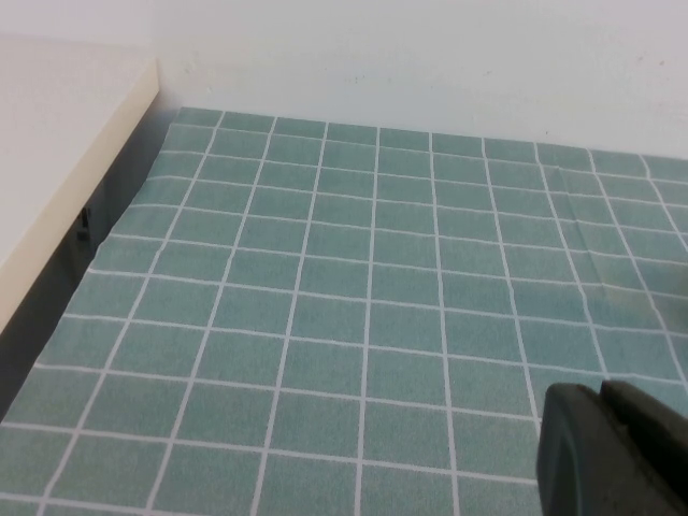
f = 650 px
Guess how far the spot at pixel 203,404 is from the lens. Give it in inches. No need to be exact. roughly 14 inches
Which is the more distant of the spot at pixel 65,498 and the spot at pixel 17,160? the spot at pixel 17,160
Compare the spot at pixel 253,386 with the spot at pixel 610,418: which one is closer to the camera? the spot at pixel 610,418
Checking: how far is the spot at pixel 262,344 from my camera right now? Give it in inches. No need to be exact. roughly 15 inches
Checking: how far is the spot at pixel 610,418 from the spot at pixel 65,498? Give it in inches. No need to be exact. roughly 11 inches
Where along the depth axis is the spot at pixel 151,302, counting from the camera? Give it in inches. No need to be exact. roughly 16 inches
